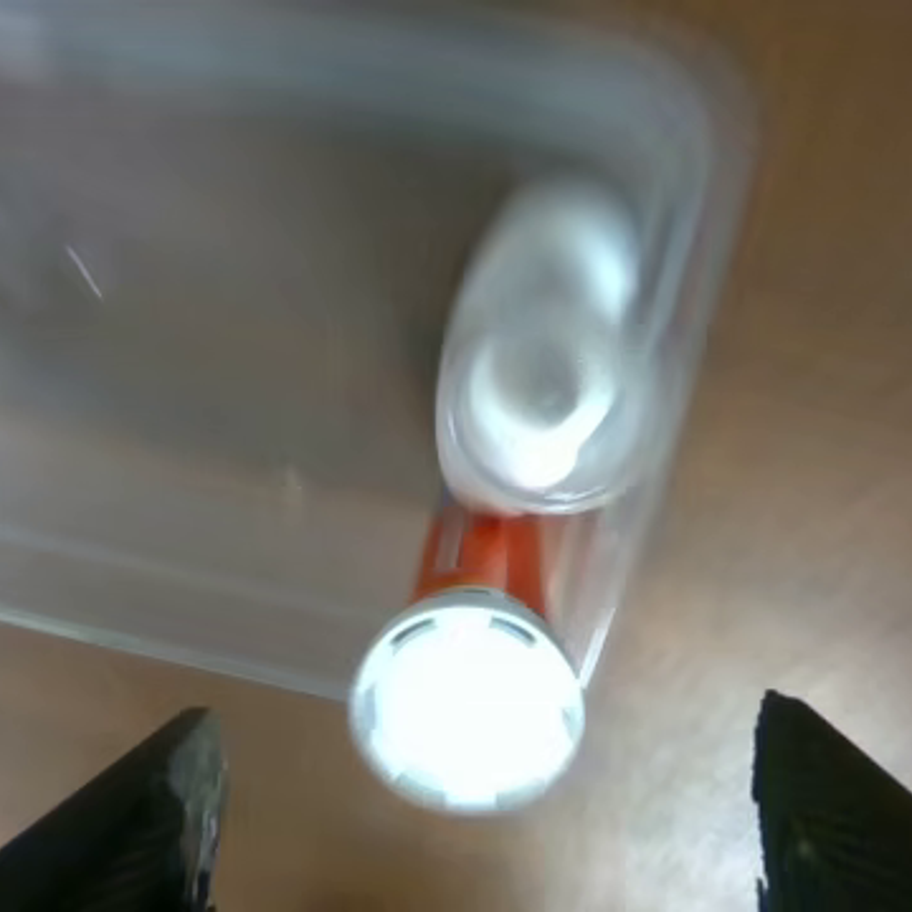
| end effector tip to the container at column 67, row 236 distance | 233 millimetres |
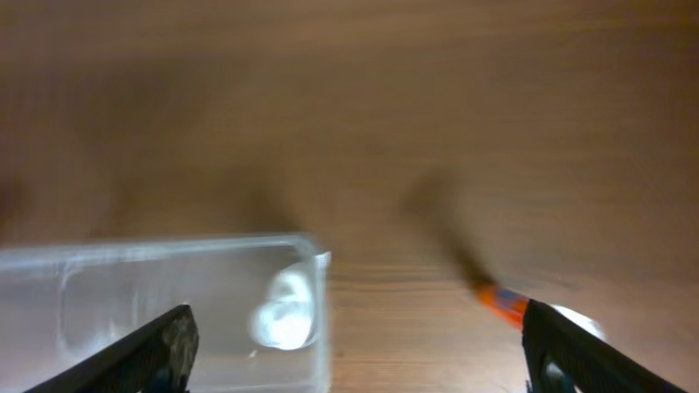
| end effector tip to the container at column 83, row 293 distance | 417 millimetres |
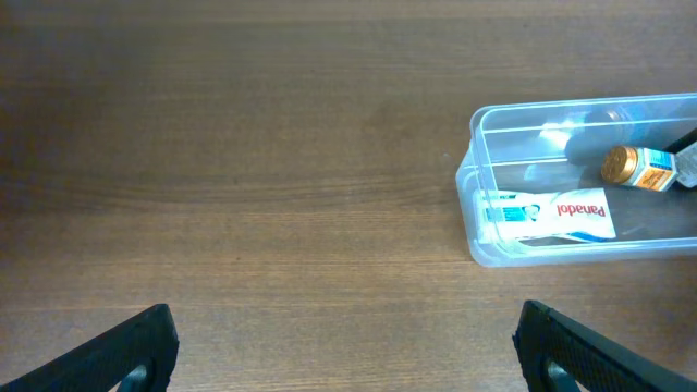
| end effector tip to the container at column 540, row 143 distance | 341 millimetres |
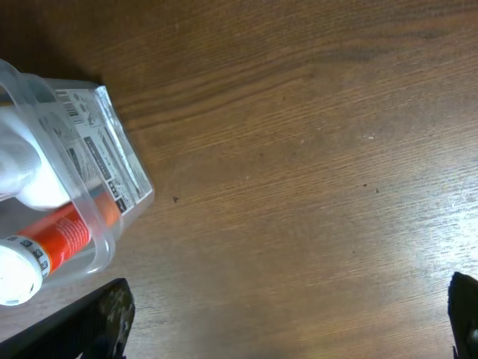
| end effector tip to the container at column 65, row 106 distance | 190 millimetres |
